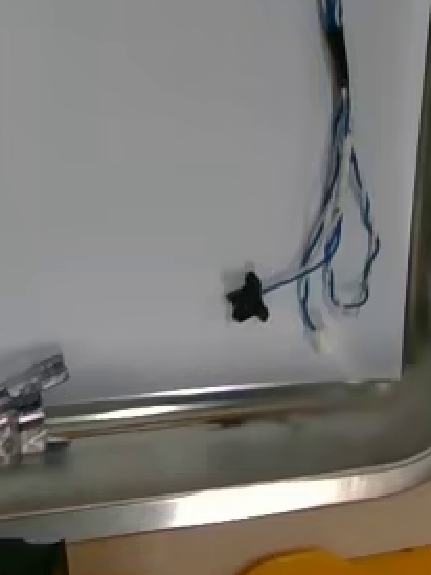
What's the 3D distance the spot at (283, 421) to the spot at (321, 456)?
Estimated: 1.6 cm.
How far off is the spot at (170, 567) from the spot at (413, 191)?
14.7 cm
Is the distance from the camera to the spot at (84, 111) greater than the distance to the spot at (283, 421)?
No.
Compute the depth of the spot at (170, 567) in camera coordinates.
It's roughly 28.8 cm from the lens.
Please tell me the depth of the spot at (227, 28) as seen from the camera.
Around 21.2 cm.
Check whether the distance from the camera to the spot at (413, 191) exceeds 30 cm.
No.
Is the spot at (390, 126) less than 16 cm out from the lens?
No.
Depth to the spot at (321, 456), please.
Roughly 24.8 cm from the viewpoint.
